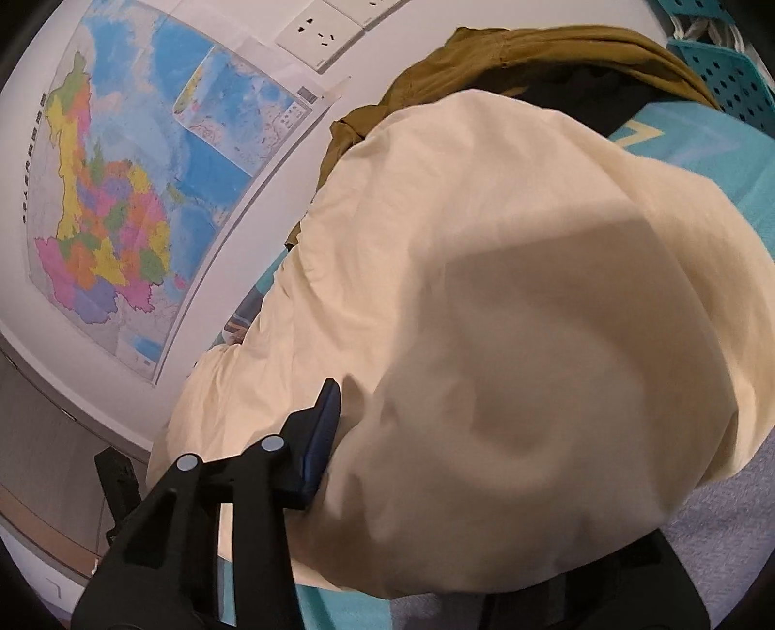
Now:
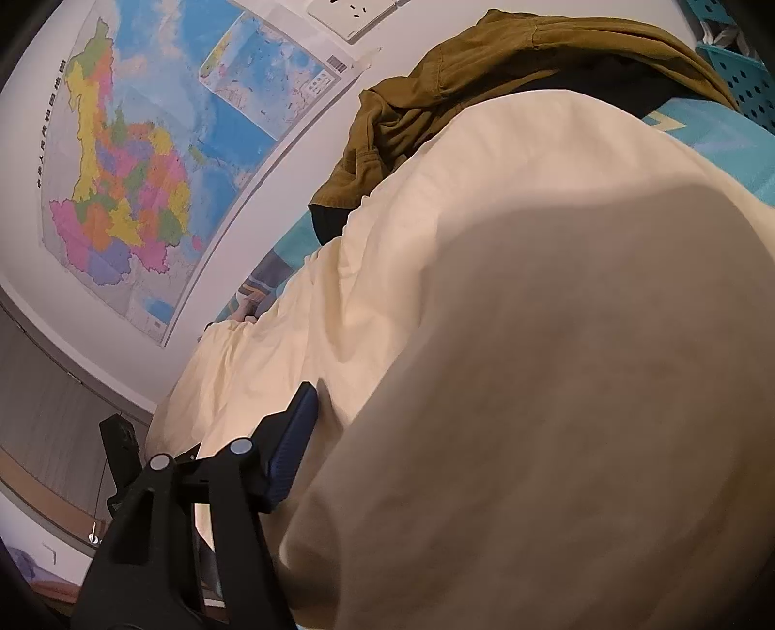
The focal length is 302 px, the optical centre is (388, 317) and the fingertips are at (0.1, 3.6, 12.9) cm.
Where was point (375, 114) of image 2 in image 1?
[346, 146]
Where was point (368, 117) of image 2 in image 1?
[339, 150]
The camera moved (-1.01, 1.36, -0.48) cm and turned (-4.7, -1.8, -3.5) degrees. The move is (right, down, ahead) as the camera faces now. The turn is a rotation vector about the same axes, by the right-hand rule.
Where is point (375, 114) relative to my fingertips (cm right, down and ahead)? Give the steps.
In image 1: (346, 146)
Lens distortion: too large to triangulate
Estimated depth ≈ 24.4 cm
Right of the camera ≈ -1.3 cm
Down from the camera ≈ -19.8 cm
Offset = (right, down, depth) − fingertips = (-1.3, -19.8, 24.4) − (0.1, 3.6, 12.9) = (-1.4, -23.4, 11.5) cm
Between the fingers? no
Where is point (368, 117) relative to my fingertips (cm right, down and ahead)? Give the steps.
In image 1: (339, 150)
Lens distortion: too large to triangulate
Estimated depth ≈ 24.3 cm
Right of the camera ≈ -2.0 cm
Down from the camera ≈ -19.4 cm
Offset = (right, down, depth) − fingertips = (-2.0, -19.4, 24.3) − (0.1, 3.6, 12.9) = (-2.1, -23.0, 11.4) cm
Between the fingers? no
